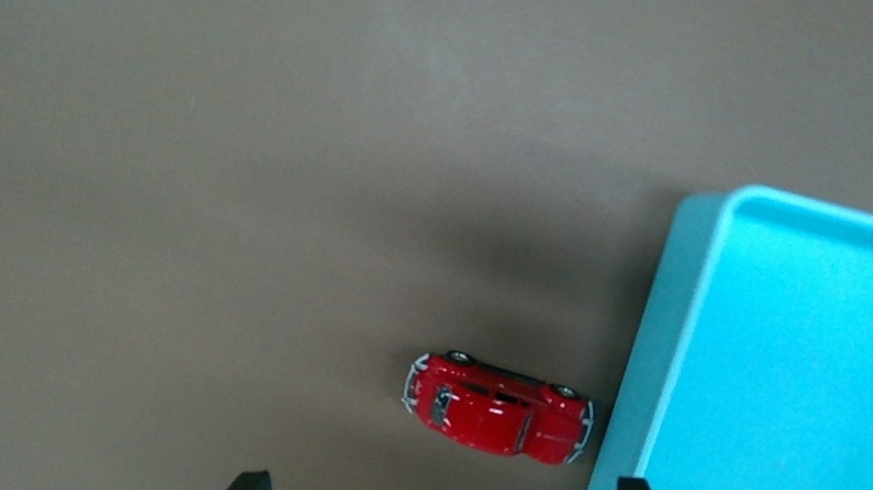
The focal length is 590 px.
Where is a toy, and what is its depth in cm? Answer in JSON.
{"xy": [495, 410], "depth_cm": 33.3}
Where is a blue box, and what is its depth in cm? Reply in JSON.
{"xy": [792, 412], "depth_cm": 36.3}
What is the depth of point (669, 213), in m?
0.341
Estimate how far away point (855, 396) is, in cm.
35.8
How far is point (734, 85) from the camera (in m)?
0.323
